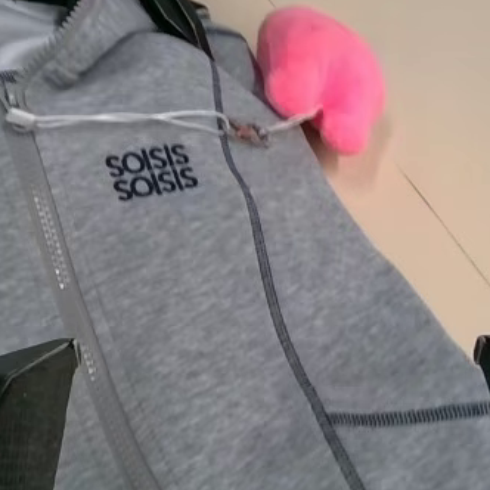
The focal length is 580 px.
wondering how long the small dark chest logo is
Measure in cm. 4.1
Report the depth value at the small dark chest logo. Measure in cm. 28.7
